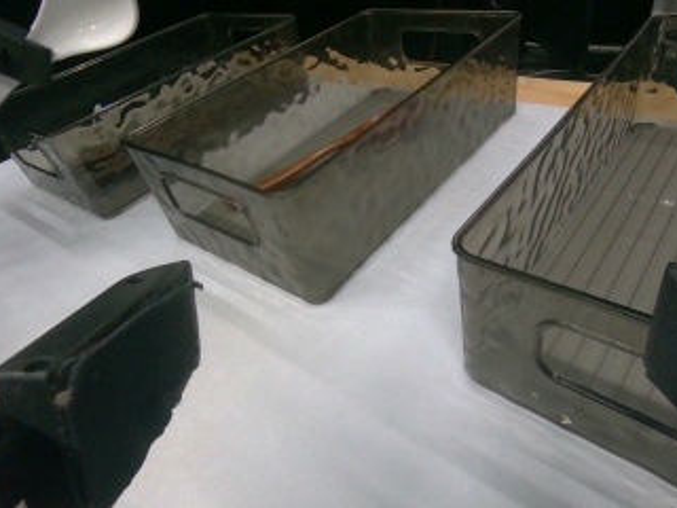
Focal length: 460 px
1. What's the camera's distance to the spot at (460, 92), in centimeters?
29.5 centimetres.
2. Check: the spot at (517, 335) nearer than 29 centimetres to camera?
Yes.
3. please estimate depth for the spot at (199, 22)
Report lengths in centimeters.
54.4 centimetres.
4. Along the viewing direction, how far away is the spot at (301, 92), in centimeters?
39.3 centimetres.
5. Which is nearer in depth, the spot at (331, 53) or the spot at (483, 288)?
The spot at (483, 288).
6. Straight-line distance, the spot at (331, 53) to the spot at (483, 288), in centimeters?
31.7 centimetres.
